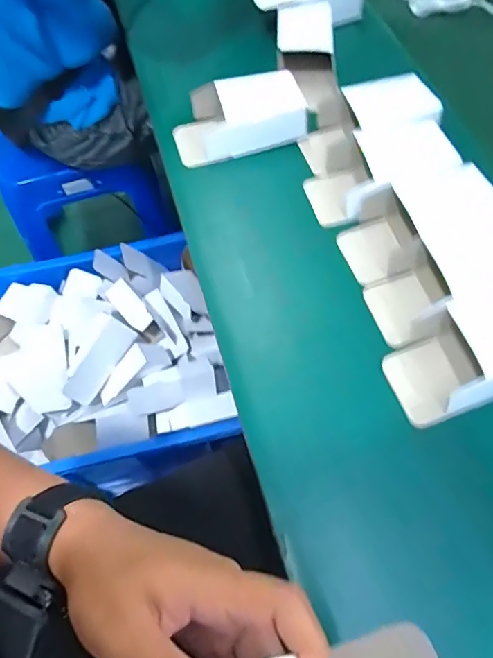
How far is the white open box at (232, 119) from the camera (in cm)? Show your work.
Endpoints: (172, 134), (307, 102)
True size: about 15.5 cm
Size in pixels = sqrt((307 - 172)^2 + (134 - 102)^2) = 139 px
Focal length: about 470 px
Depth = focal length * true size / size in pixels = 470 * 15.5 / 139 = 52.4 cm
